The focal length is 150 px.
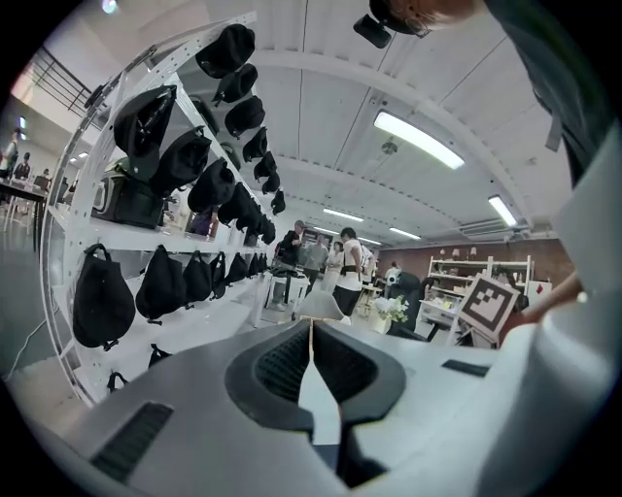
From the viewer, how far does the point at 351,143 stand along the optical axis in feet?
6.46

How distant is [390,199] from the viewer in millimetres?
3211

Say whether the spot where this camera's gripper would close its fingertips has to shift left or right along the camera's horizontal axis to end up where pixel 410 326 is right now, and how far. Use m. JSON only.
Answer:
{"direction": "right", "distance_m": 1.051}

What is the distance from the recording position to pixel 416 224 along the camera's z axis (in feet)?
13.96

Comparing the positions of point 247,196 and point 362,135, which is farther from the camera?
point 362,135

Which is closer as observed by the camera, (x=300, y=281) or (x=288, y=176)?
(x=300, y=281)

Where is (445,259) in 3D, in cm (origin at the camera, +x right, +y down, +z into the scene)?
(425.0, 34.4, 368.9)

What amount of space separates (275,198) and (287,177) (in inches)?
85.35

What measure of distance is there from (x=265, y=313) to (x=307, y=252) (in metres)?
1.67

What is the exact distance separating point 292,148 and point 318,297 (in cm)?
260.3

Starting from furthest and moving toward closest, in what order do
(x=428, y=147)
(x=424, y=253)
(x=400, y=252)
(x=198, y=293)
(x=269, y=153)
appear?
1. (x=400, y=252)
2. (x=424, y=253)
3. (x=428, y=147)
4. (x=269, y=153)
5. (x=198, y=293)

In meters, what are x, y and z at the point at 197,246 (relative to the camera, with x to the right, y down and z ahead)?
(-0.501, -0.012, 0.551)

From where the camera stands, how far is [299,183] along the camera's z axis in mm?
3726

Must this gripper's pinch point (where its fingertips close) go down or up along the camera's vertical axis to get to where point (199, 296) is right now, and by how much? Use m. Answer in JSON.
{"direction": "down", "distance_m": 0.146}

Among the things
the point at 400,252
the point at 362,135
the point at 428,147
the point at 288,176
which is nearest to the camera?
the point at 428,147

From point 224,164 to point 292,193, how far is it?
13.845ft

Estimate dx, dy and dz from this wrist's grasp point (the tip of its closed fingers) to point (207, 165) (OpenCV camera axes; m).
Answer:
(-0.478, -0.432, 0.418)

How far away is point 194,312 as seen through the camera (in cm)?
63.3

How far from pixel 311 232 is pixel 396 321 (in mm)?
4170

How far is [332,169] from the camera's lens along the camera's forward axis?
2.79m

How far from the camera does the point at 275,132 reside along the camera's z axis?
2.04 meters

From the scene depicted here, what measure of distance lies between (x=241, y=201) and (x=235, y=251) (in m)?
0.41

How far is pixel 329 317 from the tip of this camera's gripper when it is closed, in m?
1.34

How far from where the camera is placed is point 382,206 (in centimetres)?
377.1

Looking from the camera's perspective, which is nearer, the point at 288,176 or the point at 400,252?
the point at 288,176

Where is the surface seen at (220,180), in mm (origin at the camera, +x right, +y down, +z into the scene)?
(-374, -283, 512)

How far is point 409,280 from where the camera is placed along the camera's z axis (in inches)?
52.41
